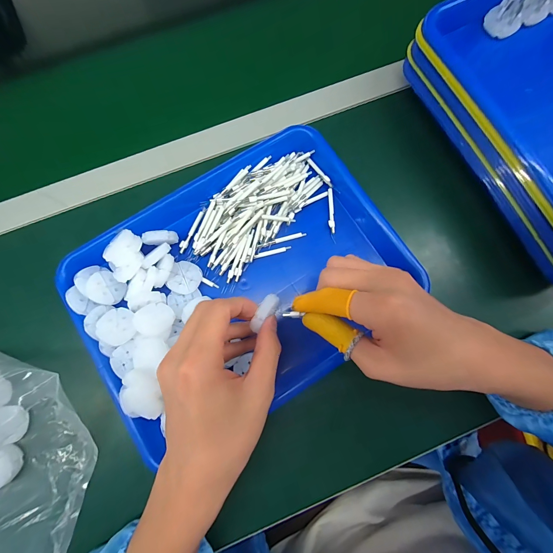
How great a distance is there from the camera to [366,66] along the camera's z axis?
93.5cm

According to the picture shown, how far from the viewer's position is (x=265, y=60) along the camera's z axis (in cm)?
102.7

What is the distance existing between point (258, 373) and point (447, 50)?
0.362 m

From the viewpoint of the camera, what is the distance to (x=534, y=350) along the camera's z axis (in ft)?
0.736

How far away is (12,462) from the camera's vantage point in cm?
26.5

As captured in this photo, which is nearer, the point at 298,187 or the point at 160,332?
the point at 160,332

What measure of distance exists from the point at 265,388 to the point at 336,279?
9.8 centimetres

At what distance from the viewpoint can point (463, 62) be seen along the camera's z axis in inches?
10.67

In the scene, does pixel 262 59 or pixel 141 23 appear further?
pixel 141 23

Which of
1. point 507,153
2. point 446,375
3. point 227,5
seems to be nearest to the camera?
point 446,375

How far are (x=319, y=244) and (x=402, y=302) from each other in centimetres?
14.9

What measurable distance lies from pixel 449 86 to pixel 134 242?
36.4cm

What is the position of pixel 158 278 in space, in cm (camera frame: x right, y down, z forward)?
(-11.9, 0.2, 27.4)

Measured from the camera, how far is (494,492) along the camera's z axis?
263 mm

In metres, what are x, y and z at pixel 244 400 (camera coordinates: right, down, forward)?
(-0.022, 0.087, 0.191)

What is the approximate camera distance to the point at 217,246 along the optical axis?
29.8 cm

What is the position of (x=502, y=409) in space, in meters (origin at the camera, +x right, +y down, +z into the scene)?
(0.209, 0.123, 0.250)

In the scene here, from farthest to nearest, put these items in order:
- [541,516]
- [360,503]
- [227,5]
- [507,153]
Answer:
1. [227,5]
2. [360,503]
3. [507,153]
4. [541,516]

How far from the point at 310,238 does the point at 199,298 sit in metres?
0.139

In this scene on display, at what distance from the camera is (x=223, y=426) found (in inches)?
7.01

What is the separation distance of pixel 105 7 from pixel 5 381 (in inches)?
57.97

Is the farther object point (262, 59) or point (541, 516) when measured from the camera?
point (262, 59)

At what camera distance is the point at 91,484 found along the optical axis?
271mm
